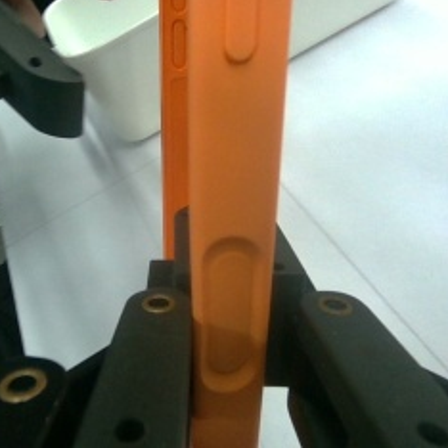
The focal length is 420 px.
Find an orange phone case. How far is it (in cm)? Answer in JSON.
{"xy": [236, 16], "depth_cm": 5.3}
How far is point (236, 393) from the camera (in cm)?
7.3
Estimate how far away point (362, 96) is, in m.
0.297
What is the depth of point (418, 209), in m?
0.238
